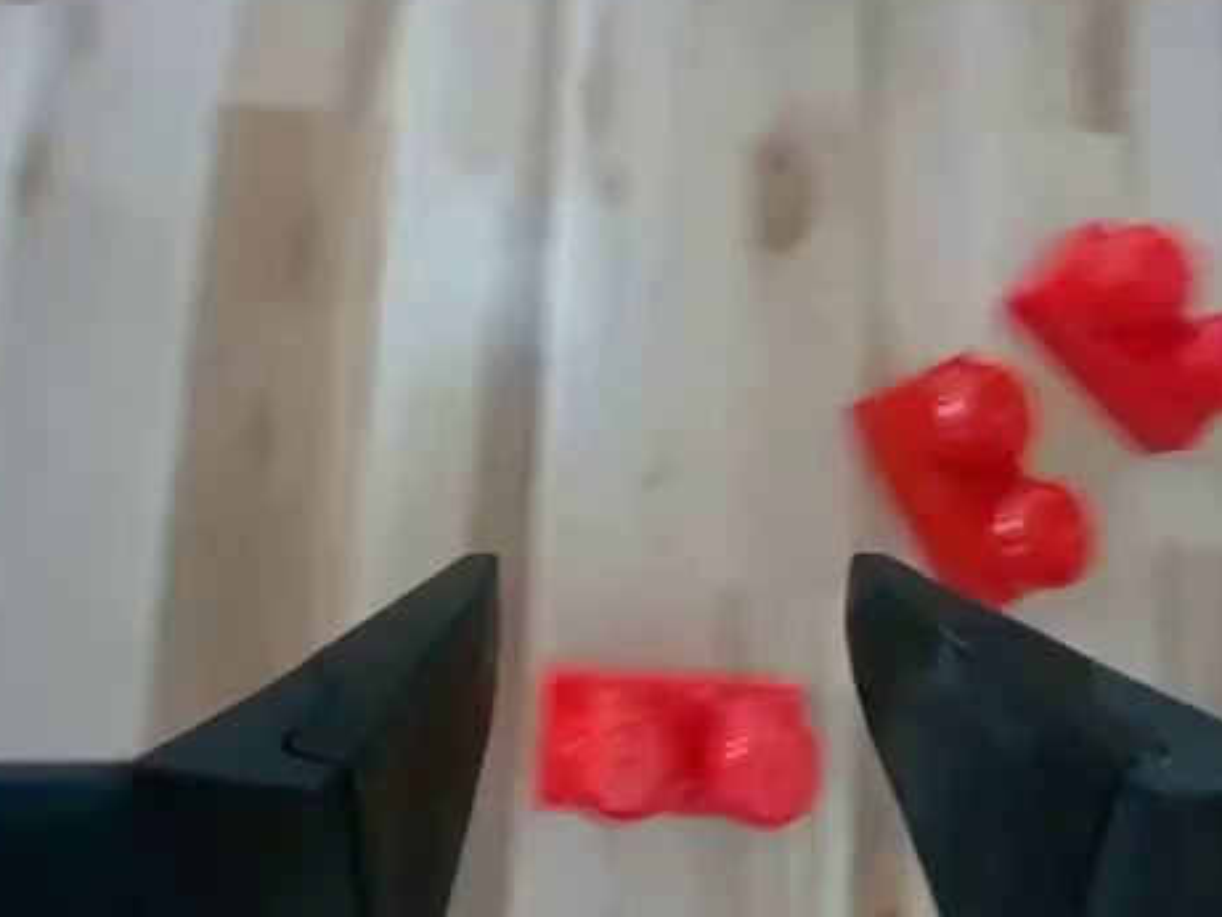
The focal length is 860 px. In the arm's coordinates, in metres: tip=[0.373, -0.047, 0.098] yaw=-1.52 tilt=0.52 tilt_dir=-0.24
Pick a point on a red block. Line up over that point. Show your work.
Red block: pixel (679, 748)
Going straight down, the gripper lands at: (577, 588)
Gap right in the image ≈ 0.020 m
Gap up in the image ≈ -0.035 m
Image right, in the arm's axes = (cos(yaw), sin(yaw)) = (cos(-1.52), sin(-1.52)) = (0.051, -0.999)
Image up, in the arm's axes = (-sin(yaw), cos(yaw)) = (0.999, 0.051)
Move = gap right · image right + gap up · image up = 0.020 · (0.051, -0.999) + (-0.035) · (0.999, 0.051) = (-0.034, -0.022) m
New position = tip + move = (0.373, -0.047) + (-0.034, -0.022) = (0.339, -0.069) m
Distance to move = √((-0.034)² + (-0.022)²) = 0.040 m
Lined up to begin with (within 0.02 m)? 0.040 ≥ 0.02, so no
